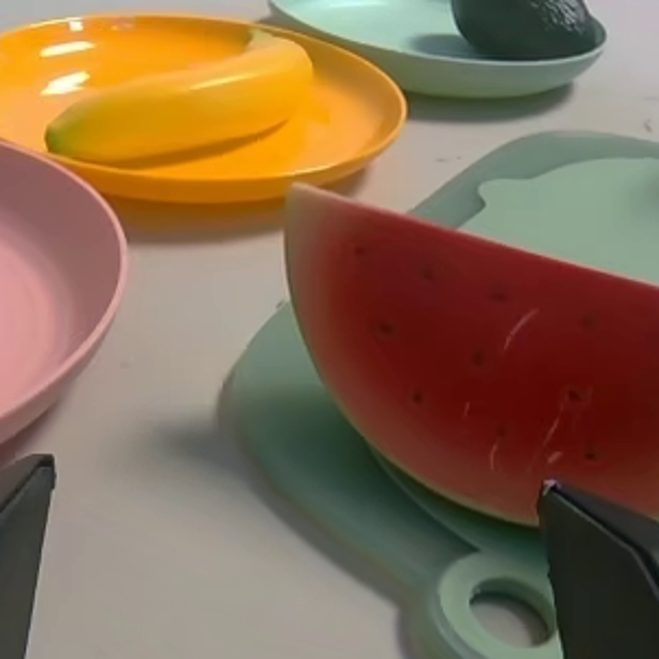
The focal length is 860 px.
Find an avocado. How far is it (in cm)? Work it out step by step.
Position in the image: (518, 9)
Edge pixels: (452, 2), (583, 2)
Size in the image = 583 - 452 = 131 px
True size ≈ 7.6 cm
Depth = focal length · true size / size in the image = 860 · 7.6 / 131 = 49.9 cm
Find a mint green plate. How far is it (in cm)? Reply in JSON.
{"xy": [387, 14], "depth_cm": 56.5}
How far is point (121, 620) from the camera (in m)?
0.20
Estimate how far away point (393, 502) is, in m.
0.22
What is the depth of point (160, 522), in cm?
22.0
